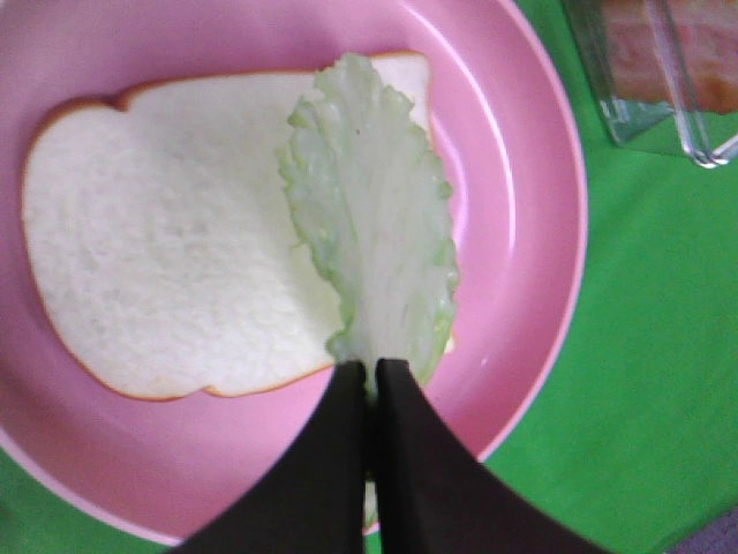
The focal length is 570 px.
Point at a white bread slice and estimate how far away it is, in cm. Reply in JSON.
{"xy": [180, 287], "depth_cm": 17.2}
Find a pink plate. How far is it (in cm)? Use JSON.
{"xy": [152, 468], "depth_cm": 18.7}
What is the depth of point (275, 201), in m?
0.176
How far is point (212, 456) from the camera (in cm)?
19.6
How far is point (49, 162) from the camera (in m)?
0.157
